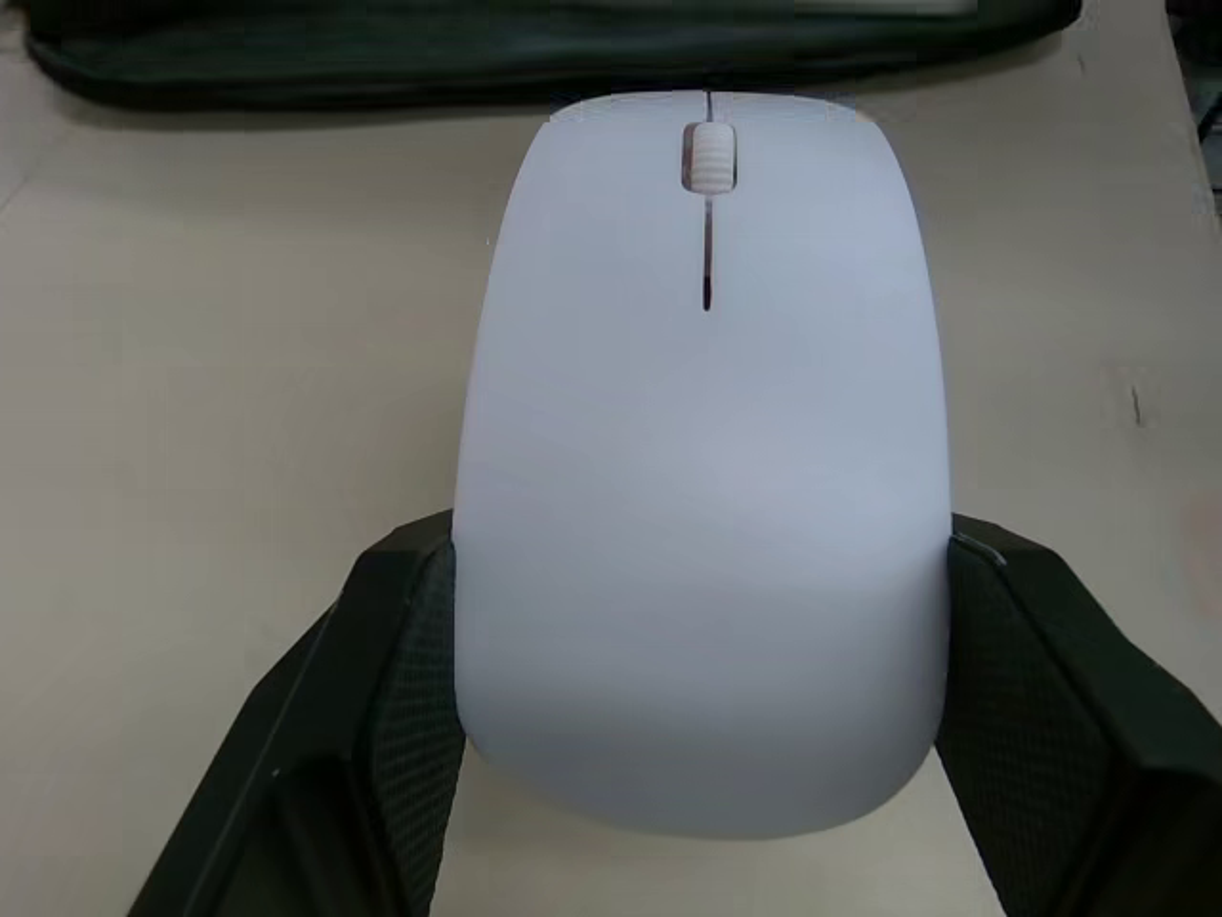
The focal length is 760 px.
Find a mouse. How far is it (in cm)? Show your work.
Position in the image: (701, 495)
Opposite edges: (458, 459), (948, 468)
Size in pixels = sqrt((948 - 458)**2 + (468 - 459)**2) = 490 px
Real size ~ 5.5 cm
Depth = focal length * real size / size in pixels = 760 * 5.5 / 490 = 8.5 cm
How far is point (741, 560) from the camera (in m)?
0.078
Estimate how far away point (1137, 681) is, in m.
0.061
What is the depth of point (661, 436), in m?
0.083
